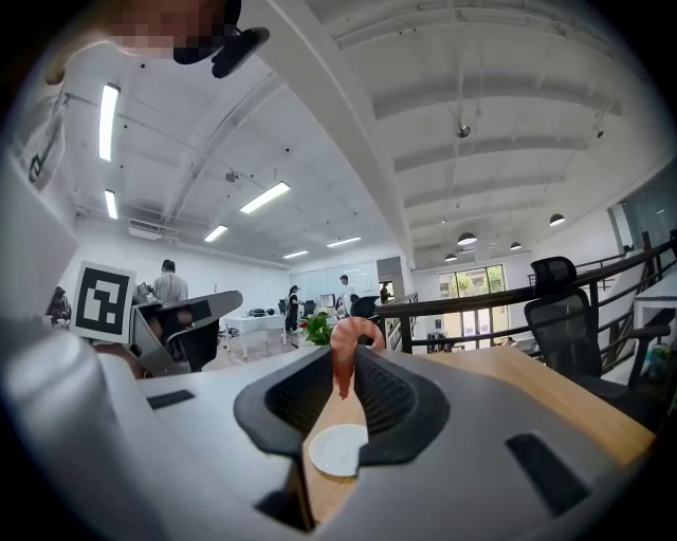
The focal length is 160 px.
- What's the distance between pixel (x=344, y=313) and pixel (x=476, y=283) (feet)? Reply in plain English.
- The segment joining pixel (x=344, y=313) and pixel (x=476, y=283) has a length of 20.7 ft.
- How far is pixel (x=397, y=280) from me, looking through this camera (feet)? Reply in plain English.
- The distance between the lens and pixel (x=397, y=280) is 18.9 ft.
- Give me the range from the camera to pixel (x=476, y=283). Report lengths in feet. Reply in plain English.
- Relative to the camera, pixel (x=476, y=283) sits at a depth of 17.8 ft.
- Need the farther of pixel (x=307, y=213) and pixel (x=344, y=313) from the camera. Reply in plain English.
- Of pixel (x=307, y=213) and pixel (x=344, y=313), the more distant from the viewpoint is pixel (x=307, y=213).
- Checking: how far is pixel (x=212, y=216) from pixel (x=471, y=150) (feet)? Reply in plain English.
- The distance separating pixel (x=212, y=216) and pixel (x=471, y=150) is roughly 22.9 ft.
